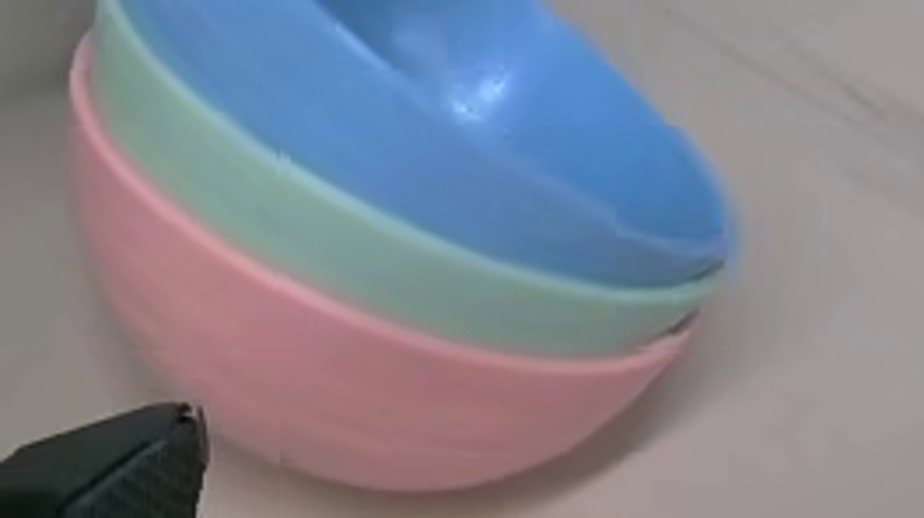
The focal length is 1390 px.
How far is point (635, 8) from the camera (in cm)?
45.9
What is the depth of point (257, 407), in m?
0.253
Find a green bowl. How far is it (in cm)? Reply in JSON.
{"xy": [281, 215], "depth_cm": 23.2}
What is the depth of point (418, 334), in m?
0.238
